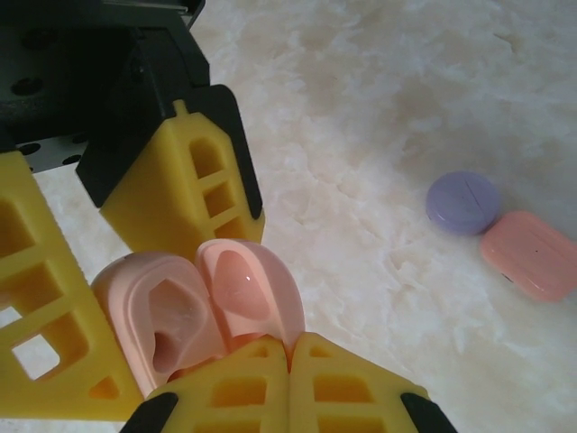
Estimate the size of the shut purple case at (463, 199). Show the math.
Physical size ≈ 4.7 cm
Opposite edges: (463, 171), (463, 234)
Size in the image = 234 - 171 = 63 px
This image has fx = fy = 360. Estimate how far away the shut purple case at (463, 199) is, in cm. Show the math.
Depth = focal length * physical size / size in the image = 360 * 4.7 / 63 = 26.9 cm
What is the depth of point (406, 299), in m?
0.262
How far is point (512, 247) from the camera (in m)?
0.235
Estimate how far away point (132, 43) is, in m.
0.080
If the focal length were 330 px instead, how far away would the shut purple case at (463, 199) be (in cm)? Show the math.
Depth = focal length * physical size / size in the image = 330 * 4.7 / 63 = 24.6 cm
